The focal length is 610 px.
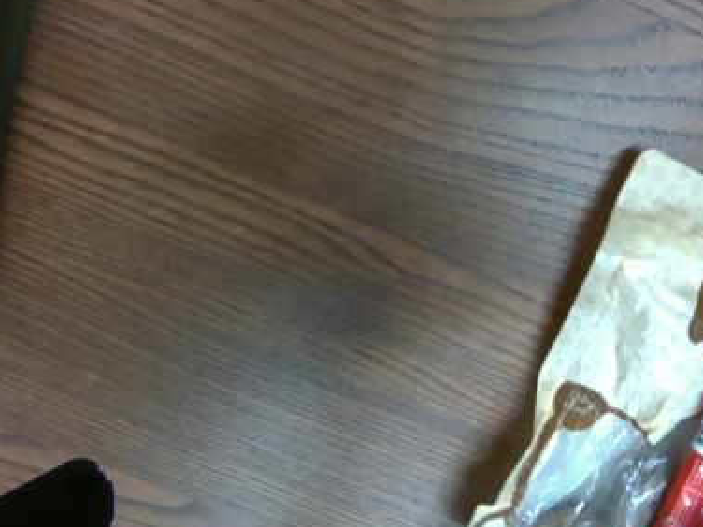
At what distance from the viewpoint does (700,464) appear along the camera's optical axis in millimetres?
238

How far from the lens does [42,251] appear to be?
287mm

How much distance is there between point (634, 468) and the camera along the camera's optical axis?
250 mm

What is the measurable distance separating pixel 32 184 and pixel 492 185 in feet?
0.65

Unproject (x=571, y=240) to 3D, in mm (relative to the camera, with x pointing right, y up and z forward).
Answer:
(95, 10, 253)

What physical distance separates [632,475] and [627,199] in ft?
0.40

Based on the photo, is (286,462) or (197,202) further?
(286,462)

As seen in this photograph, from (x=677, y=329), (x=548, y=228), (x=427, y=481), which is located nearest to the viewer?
(x=677, y=329)

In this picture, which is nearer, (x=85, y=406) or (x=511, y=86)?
(x=511, y=86)

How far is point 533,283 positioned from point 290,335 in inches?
4.40

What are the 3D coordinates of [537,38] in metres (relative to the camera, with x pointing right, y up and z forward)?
(0.075, 0.090, 0.238)

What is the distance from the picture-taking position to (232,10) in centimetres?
25.2

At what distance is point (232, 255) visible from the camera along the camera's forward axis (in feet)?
0.90

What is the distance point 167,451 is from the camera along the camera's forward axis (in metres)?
0.30

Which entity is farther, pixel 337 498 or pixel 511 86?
pixel 337 498

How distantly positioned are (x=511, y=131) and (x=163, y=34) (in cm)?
14.7

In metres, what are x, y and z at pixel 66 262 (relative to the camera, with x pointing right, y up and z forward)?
(-0.126, 0.000, 0.287)

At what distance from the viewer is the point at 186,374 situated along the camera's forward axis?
0.29 meters

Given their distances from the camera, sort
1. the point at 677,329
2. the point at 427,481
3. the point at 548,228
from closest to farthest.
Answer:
the point at 677,329 < the point at 548,228 < the point at 427,481

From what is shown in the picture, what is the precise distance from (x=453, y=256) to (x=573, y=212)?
0.179 ft

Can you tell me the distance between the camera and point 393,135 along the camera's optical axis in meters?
0.25

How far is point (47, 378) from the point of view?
0.30 metres

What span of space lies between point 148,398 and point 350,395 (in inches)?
3.79
